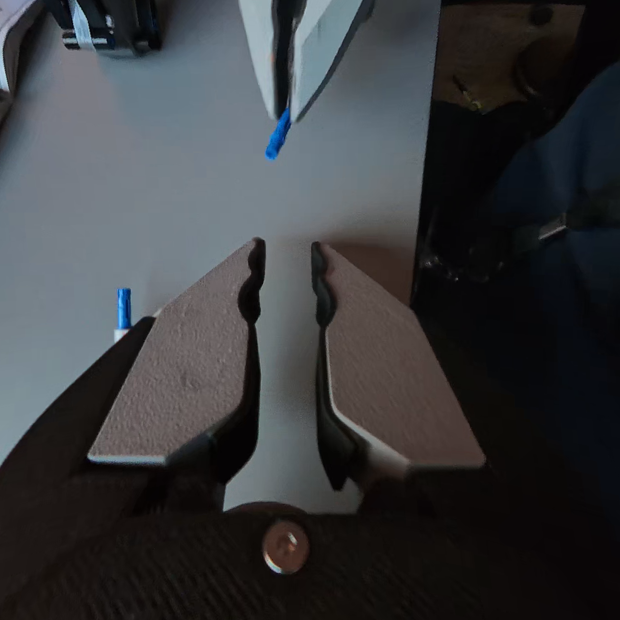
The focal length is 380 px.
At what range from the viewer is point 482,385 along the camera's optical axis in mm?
81

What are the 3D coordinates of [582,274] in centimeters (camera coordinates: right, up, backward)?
(11.4, 1.6, -16.7)

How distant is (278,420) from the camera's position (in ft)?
0.496

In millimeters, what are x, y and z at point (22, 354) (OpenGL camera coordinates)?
(-127, -19, -163)

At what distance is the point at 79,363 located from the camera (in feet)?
0.528

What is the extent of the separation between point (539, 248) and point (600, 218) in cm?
3.2

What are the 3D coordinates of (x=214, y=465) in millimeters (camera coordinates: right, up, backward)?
(-18, -28, -71)

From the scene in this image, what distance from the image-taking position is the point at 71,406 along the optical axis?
0.236 feet

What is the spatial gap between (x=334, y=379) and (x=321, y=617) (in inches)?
1.56

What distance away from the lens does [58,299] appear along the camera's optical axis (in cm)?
16.8

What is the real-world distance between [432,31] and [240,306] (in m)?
0.186

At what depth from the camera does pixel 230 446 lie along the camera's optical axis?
0.236 ft

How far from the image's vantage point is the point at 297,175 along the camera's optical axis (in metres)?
0.175

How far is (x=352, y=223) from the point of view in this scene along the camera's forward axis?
168 mm

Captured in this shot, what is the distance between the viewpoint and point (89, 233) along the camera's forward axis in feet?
0.574
